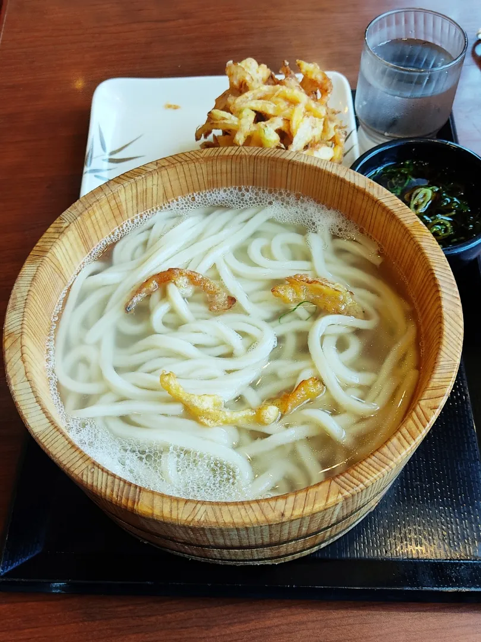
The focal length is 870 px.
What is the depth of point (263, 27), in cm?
73.2
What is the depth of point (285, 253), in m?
0.512
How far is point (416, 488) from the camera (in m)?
0.463
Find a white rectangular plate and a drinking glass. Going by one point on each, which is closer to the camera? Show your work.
White rectangular plate: at (163, 127), depth ≈ 65.0 cm
Drinking glass: at (408, 74), depth ≈ 57.8 cm
Comparison: 57.8 < 65.0
Answer: drinking glass
